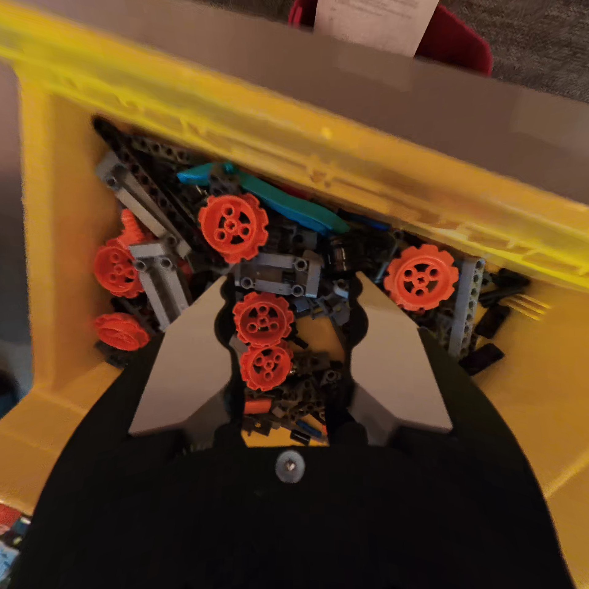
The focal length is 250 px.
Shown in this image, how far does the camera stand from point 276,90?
141mm

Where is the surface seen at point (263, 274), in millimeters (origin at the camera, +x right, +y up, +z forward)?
(-19, 12, 152)

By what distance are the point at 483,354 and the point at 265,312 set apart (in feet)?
0.437

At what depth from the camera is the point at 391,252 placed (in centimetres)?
13.8

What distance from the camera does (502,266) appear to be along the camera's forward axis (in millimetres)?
144

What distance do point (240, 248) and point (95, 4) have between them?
164 mm

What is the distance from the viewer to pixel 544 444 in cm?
11.4

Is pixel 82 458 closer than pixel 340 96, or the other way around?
pixel 82 458

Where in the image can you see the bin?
[286,143]

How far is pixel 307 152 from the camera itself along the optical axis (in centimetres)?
7.3

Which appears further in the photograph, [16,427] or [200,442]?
[16,427]

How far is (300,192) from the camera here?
140mm

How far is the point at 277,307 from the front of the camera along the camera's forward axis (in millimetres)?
156

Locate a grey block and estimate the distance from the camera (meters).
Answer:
(277, 274), 0.153 meters

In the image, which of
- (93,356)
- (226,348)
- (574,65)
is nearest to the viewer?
(226,348)

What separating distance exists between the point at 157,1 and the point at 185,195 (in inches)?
4.09

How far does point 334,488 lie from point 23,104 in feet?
0.641

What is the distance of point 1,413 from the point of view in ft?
0.829

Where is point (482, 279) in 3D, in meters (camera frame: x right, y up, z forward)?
(0.115, 0.009, 0.151)
